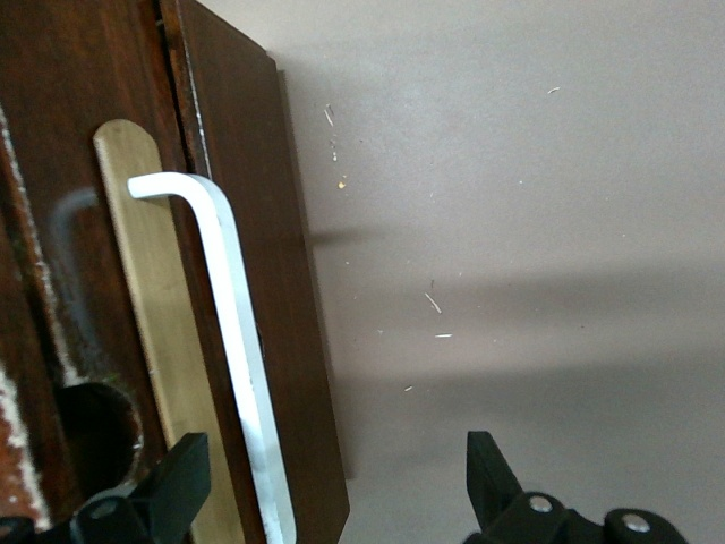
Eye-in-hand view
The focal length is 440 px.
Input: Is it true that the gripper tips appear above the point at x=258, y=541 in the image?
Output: yes
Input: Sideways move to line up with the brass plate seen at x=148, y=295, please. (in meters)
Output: 0.068 m to the left
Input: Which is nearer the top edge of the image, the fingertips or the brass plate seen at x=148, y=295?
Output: the brass plate seen at x=148, y=295
